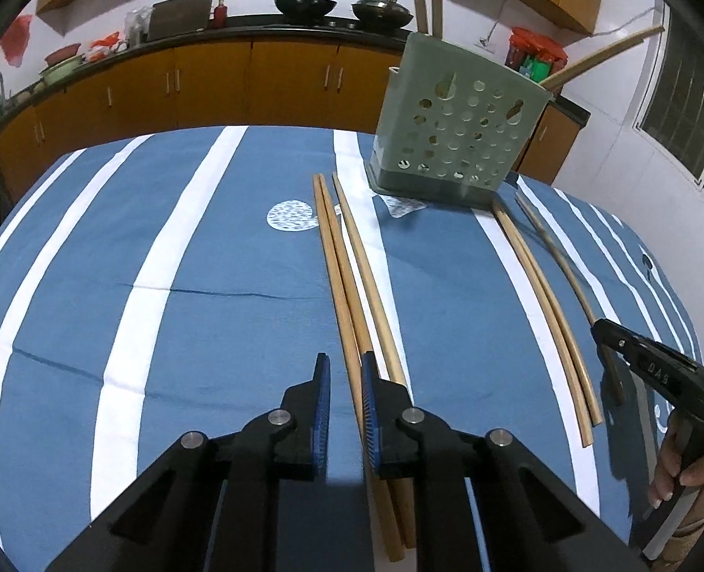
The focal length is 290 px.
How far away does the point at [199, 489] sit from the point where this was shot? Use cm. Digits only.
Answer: 4.6
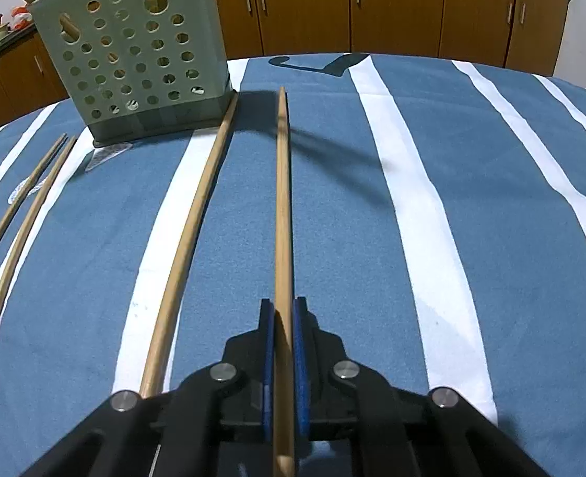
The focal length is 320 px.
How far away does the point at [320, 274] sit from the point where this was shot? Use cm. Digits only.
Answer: 14.6
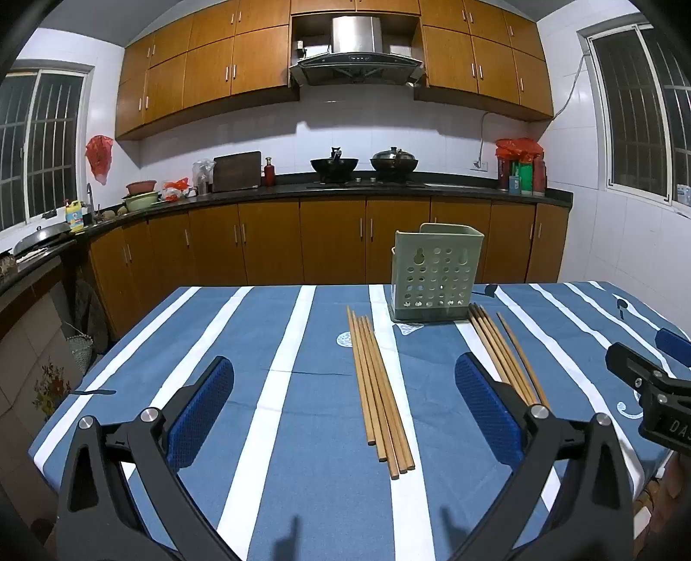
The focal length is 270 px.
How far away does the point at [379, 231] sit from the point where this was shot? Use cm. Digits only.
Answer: 153.9
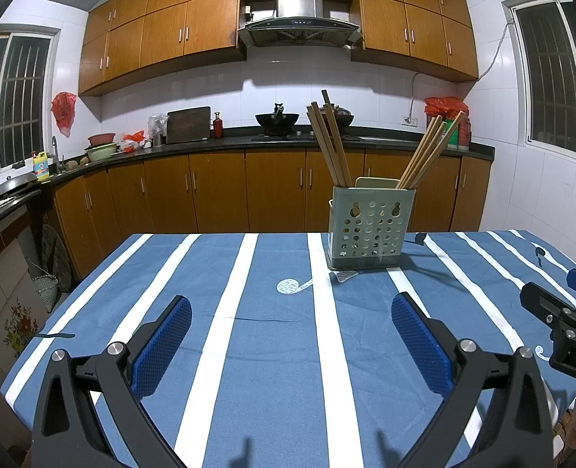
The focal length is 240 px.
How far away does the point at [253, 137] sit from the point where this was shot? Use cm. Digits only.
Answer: 172.1
